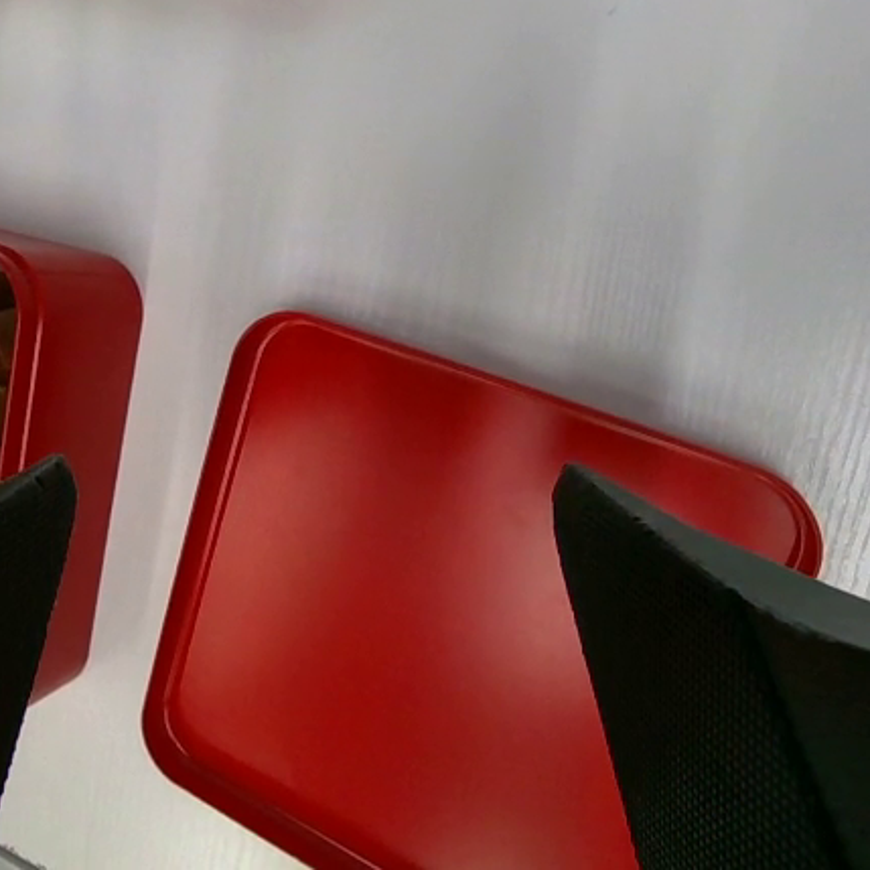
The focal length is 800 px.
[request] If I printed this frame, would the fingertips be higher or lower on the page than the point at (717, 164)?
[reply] lower
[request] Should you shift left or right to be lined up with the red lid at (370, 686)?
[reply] right
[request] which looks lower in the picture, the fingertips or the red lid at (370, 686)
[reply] the red lid at (370, 686)
